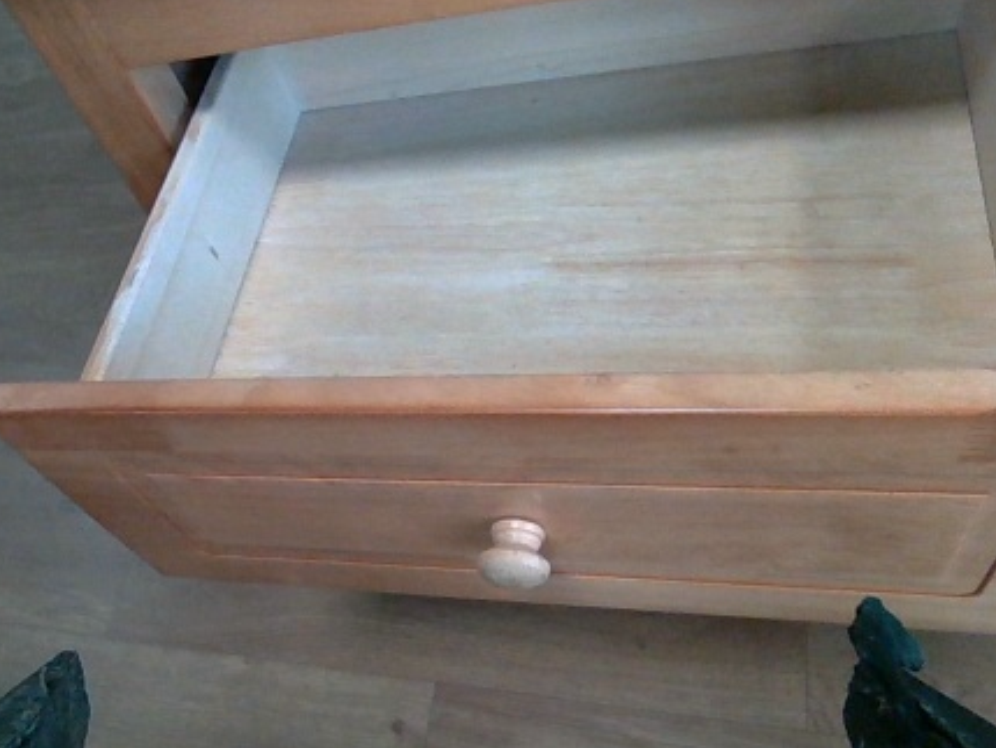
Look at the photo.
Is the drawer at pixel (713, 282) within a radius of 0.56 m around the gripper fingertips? Yep
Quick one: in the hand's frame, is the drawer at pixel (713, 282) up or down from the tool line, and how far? Down: 0.059 m
